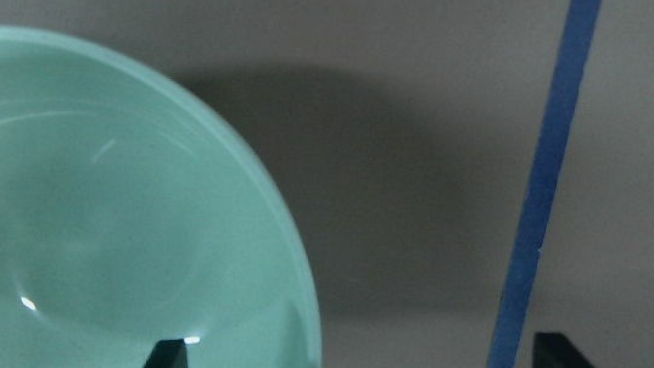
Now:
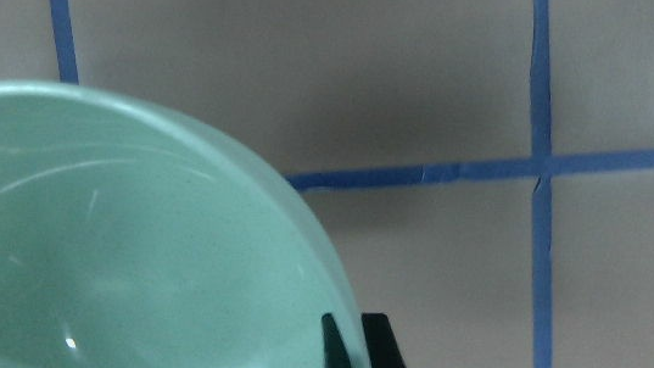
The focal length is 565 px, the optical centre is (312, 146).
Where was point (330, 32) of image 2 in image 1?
out of view
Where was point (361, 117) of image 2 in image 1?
out of view
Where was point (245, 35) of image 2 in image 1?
out of view
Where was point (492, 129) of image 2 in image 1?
out of view
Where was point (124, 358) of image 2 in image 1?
out of view
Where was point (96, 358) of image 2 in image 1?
out of view
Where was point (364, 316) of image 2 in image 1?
on the gripper
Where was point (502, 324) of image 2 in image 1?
out of view
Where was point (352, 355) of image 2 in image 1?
on the gripper
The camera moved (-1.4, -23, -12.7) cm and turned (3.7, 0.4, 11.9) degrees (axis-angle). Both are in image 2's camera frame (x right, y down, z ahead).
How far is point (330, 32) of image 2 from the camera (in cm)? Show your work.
Match in image 1: out of view, so can't triangulate
Depth by eye: about 28.8 cm
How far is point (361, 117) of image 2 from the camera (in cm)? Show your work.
Match in image 1: out of view, so can't triangulate
Depth by eye: about 29.2 cm
